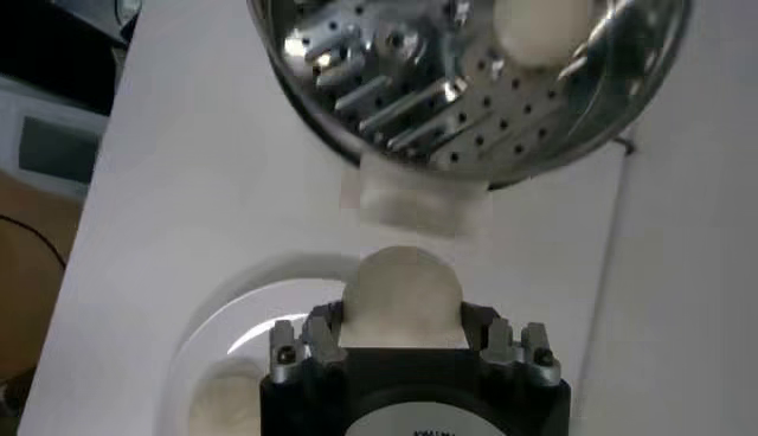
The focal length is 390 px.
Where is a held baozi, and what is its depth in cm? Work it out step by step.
Position in the image: (402, 296)
Edges: (342, 296), (462, 296)
Apparent size = 462 - 342 = 120 px
Physical size ~ 7.4 cm
Distance = focal length * physical size / apparent size = 390 * 7.4 / 120 = 24.1 cm
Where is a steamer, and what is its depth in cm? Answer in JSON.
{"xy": [474, 83], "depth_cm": 31.0}
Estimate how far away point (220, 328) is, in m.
0.409
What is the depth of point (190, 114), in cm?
43.6
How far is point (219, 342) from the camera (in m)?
0.413
